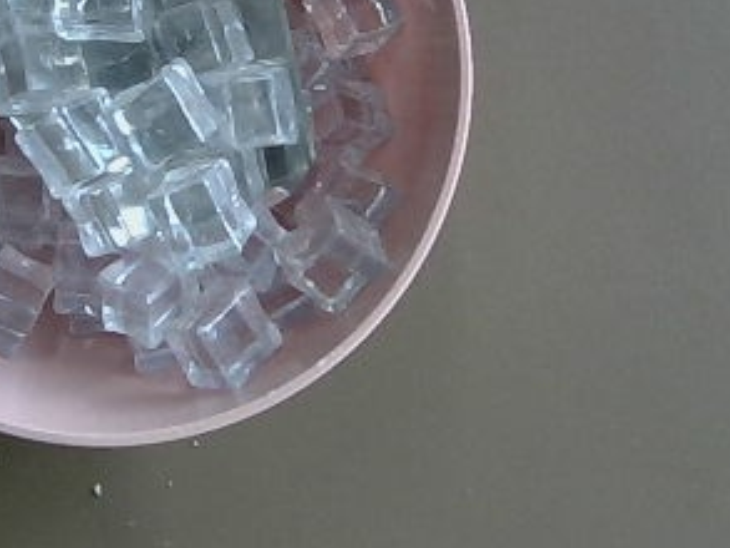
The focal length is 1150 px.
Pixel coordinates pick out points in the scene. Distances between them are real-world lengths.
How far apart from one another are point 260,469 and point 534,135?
151 mm

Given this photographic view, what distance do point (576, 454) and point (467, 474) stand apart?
0.127 ft

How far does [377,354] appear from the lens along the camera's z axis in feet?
1.348

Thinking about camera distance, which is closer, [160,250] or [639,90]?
[160,250]

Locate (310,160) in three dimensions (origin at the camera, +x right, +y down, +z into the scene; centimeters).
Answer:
(-1.5, -3.2, 32.3)

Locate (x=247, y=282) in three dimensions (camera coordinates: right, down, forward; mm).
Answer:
(-33, 3, 329)

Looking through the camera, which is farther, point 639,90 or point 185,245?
point 639,90

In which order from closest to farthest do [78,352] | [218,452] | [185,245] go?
[185,245], [78,352], [218,452]

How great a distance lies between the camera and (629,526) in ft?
1.379

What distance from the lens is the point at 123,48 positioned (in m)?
0.312

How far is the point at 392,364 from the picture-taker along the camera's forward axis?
0.411 m

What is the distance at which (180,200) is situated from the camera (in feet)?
1.002

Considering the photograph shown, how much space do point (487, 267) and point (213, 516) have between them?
0.424 ft

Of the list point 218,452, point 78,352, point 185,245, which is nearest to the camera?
point 185,245

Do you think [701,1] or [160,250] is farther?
[701,1]

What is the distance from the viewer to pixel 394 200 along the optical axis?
346 millimetres

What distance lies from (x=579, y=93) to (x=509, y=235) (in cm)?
5.6

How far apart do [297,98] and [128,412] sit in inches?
3.95

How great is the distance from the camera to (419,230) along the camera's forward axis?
31.7 cm

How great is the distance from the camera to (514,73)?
0.410 m

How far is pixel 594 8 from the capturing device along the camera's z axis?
1.348 feet

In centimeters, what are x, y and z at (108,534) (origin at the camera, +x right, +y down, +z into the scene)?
(-8.9, 9.0, 40.7)

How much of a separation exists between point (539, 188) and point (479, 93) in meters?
0.039
